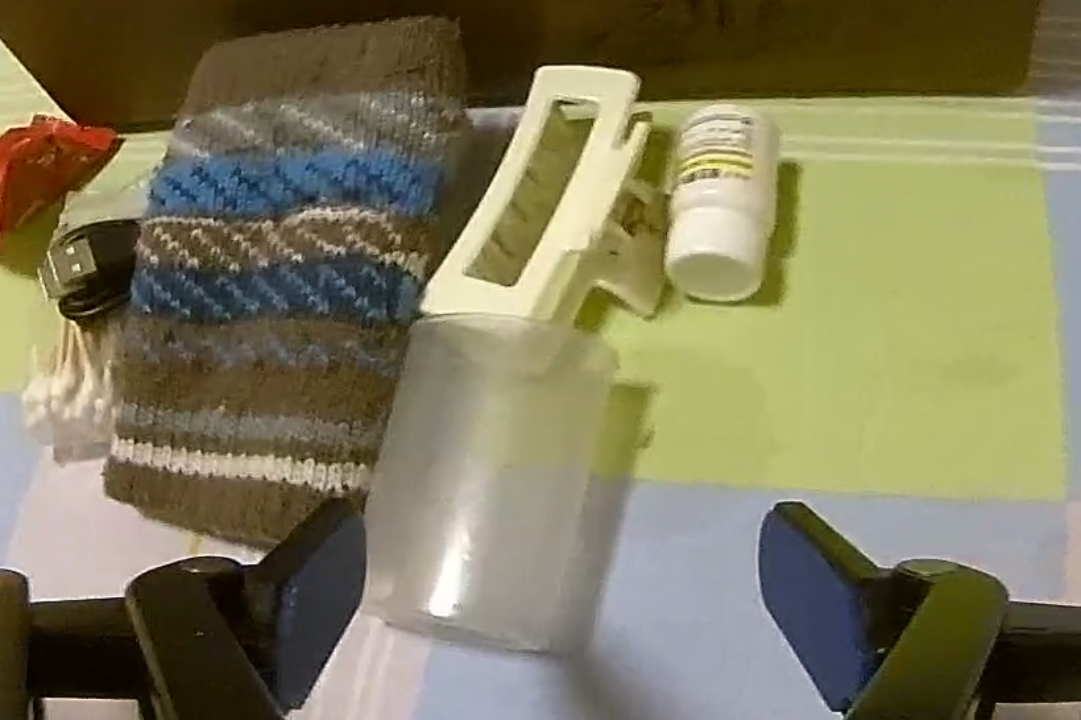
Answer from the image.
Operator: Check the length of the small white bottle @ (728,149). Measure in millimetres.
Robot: 52 mm
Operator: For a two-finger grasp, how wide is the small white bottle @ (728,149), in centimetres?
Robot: 2.7 cm
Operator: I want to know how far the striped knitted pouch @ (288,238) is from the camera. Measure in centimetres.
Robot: 24.7 cm
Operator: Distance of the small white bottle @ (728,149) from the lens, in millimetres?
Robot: 247 mm
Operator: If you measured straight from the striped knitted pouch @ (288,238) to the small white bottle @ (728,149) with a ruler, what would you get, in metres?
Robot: 0.115 m
